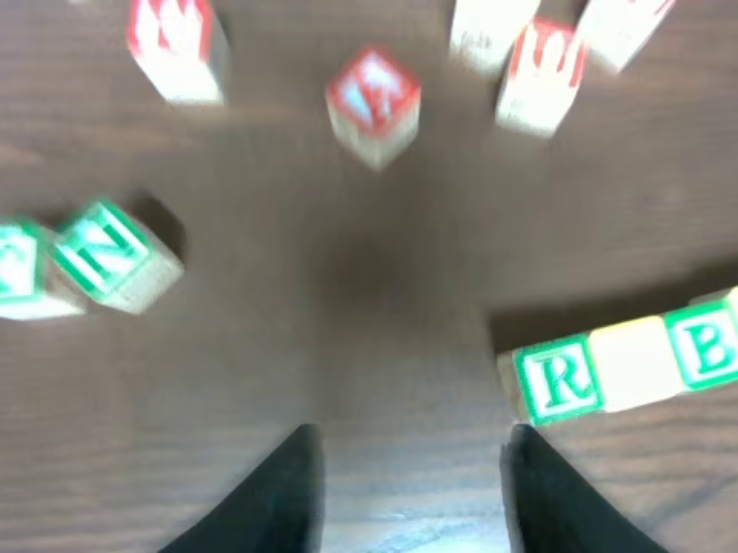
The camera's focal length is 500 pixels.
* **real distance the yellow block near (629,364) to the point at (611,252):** 0.061 meters
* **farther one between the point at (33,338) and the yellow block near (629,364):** the point at (33,338)
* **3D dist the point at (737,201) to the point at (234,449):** 0.252 meters
